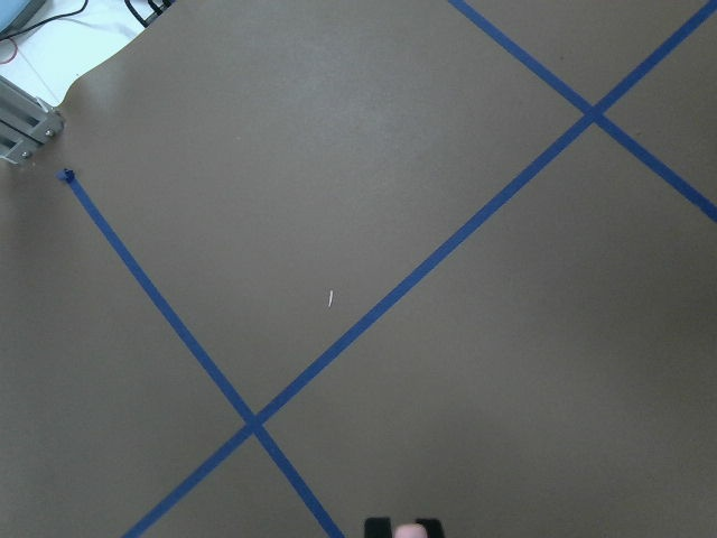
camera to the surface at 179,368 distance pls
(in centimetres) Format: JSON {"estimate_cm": 46.4}
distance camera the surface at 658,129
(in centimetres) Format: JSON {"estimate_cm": 42.9}
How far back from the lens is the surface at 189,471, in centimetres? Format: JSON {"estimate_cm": 44.3}
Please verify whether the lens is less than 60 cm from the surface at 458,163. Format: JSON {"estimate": true}
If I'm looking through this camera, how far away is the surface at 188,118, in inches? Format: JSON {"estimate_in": 20.4}
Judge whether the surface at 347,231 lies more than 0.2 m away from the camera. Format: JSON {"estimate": true}
